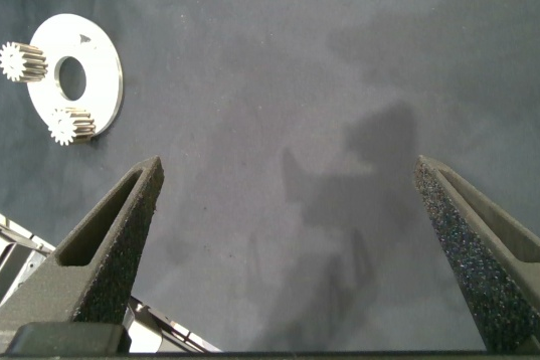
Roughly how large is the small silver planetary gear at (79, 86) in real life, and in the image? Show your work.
True span ≈ 14.5 cm
Endpoints: (36, 30), (109, 125)
Span in the image = √((109 − 36)² + (125 − 30)²) = 120 px
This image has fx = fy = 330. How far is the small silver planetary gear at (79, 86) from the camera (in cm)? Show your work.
Depth = focal length × true span / span in the image = 330 × 14.5 / 120 = 39.9 cm
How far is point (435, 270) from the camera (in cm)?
29.1
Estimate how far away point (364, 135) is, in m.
0.290
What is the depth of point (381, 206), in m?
0.297
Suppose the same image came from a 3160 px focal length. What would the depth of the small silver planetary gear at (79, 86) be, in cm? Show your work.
Depth = focal length × true span / span in the image = 3160 × 14.5 / 120 = 381.8 cm
